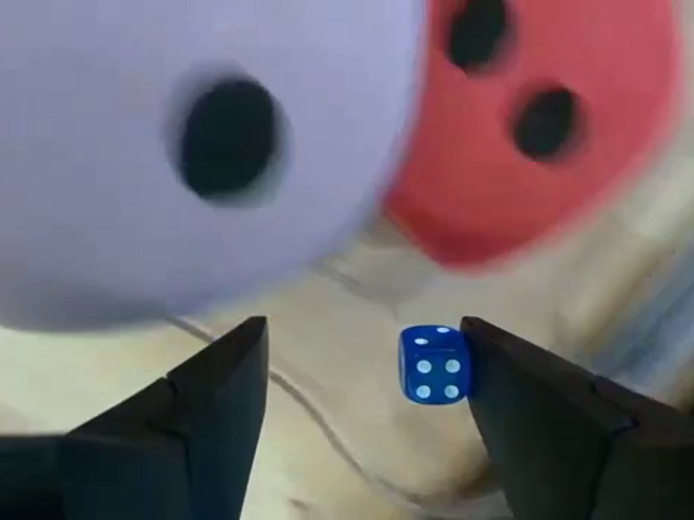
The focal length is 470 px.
### How far away from the viewer does point (612, 210) sit?
I'd estimate 20.6 cm.

### Where along the depth axis is point (519, 475), counting from the camera?
Depth: 8.2 cm.

### What depth does the camera see point (647, 44) at?
Maybe 11.6 cm.

### Let me know the depth of point (577, 380).
About 7.5 cm.

### Depth to point (529, 390), please.
About 7.9 cm from the camera.

### Tell me the distance between point (577, 380) and point (227, 376).
Around 5.5 cm.

### Does point (227, 376) or point (609, 291) sit farther from the camera?
Probably point (609, 291).

### Report the point-to-point distance between point (519, 475) and point (612, 210).
Just about 16.1 cm.

